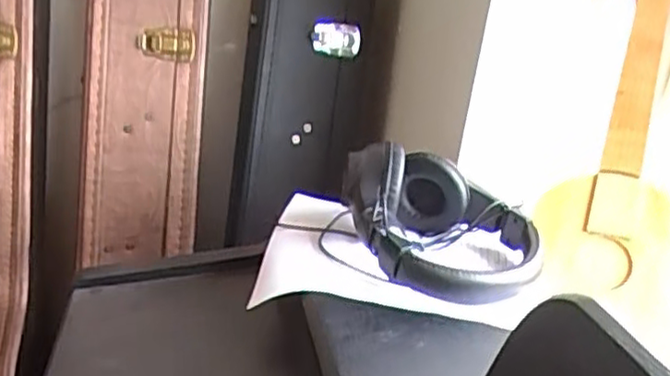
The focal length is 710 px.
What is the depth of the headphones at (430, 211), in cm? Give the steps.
Opposite edges: (348, 154), (526, 285)
Actual size ≈ 19.8 cm
Size in pixels = sqrt((526 - 348)^2 + (285 - 154)^2) = 221 px
Depth = focal length * actual size / size in pixels = 710 * 19.8 / 221 = 63.6 cm
